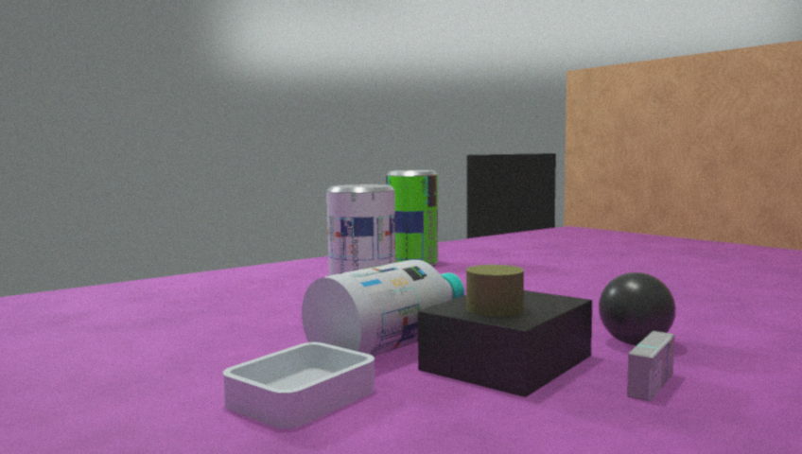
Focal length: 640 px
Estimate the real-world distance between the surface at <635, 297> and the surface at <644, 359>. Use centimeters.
around 9.4 centimetres
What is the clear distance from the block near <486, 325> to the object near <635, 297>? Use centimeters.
around 2.2 centimetres
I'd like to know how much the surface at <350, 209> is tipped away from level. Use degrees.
around 90°
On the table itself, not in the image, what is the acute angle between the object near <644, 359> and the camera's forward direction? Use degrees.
around 35°
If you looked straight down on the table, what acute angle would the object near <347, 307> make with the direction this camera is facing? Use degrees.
around 43°
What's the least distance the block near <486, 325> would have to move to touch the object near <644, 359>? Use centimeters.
around 4.4 centimetres
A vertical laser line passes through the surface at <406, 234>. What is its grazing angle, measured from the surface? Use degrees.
around 0°
